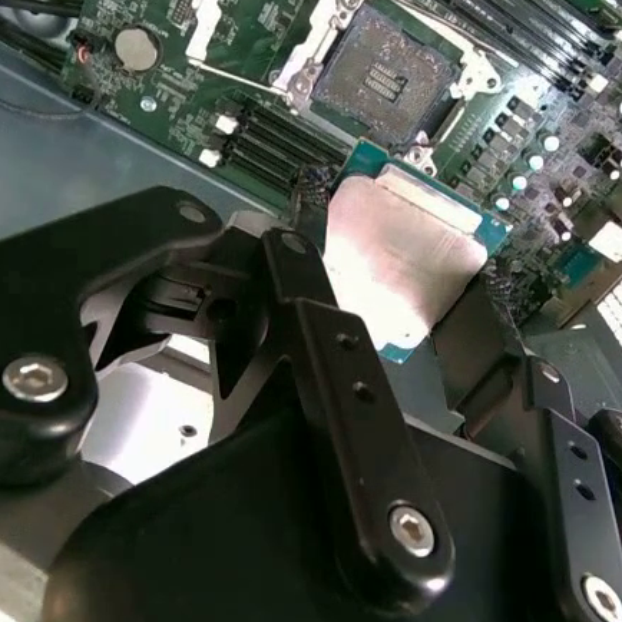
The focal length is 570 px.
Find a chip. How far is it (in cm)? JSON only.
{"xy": [383, 79], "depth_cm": 28.9}
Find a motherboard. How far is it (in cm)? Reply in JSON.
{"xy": [529, 79], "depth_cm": 29.0}
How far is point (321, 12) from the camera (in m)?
0.263
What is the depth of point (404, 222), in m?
0.140
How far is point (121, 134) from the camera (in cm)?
29.7
